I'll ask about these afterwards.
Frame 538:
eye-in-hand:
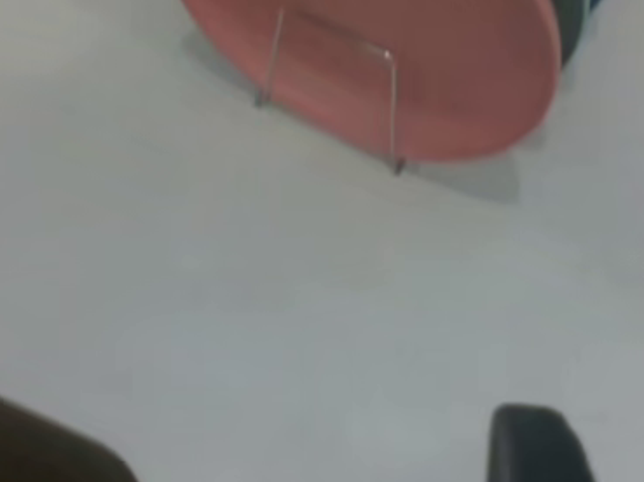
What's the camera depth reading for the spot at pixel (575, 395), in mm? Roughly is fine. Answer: 521
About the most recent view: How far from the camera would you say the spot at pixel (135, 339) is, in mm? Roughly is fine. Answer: 524
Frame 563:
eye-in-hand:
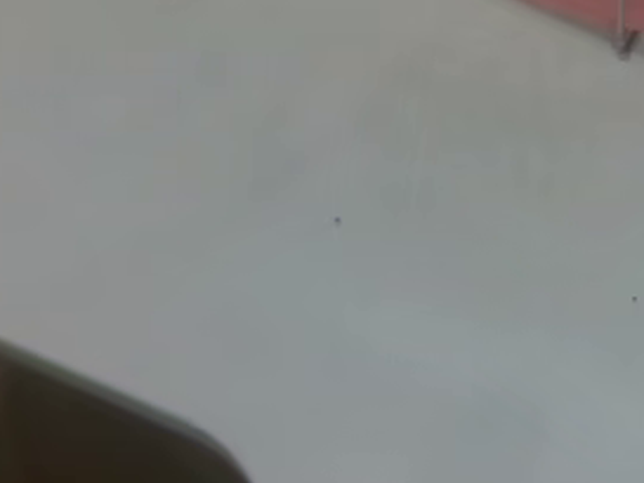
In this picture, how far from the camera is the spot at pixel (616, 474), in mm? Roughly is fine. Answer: 455
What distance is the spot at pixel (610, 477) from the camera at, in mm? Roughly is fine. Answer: 455
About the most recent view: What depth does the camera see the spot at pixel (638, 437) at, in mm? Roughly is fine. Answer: 460
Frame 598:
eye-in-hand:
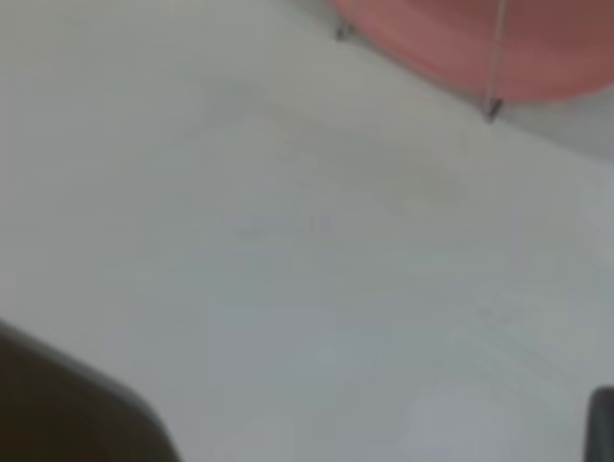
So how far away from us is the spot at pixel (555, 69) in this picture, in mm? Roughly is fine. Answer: 486
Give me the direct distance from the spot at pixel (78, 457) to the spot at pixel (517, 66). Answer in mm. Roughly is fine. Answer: 970
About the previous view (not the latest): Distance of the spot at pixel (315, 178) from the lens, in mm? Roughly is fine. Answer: 508
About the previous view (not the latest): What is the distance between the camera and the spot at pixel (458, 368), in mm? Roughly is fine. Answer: 474
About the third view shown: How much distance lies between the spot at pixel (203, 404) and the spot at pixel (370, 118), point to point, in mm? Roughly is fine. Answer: 157
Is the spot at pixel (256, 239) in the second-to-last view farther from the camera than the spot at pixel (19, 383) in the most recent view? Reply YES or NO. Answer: NO
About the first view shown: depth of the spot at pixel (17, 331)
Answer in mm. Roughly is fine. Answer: 524
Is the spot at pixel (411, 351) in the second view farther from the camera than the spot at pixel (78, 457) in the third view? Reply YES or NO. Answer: NO
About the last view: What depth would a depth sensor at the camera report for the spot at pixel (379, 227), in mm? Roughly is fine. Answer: 485
